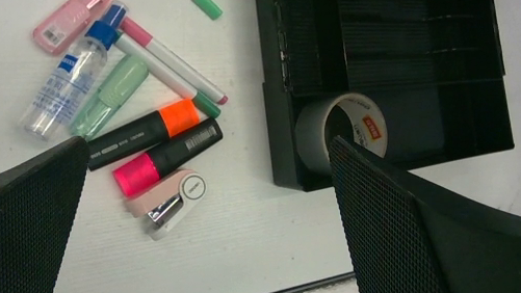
Q1. Moving 40 centimeters along the pointing direction, do the gripper's fingertips undershoot the tape roll?
A1. No.

Q2. Based on the image, should the gripper go right or left to line up with the blue-capped bottle?
A2. left

Q3. Which side of the frame must the tape roll be shifted toward so it is in line with the gripper?
A3. left

Q4. Is advancing the gripper 6.1 centimeters too little to take its fingertips up to the blue-capped bottle?
A4. Yes.

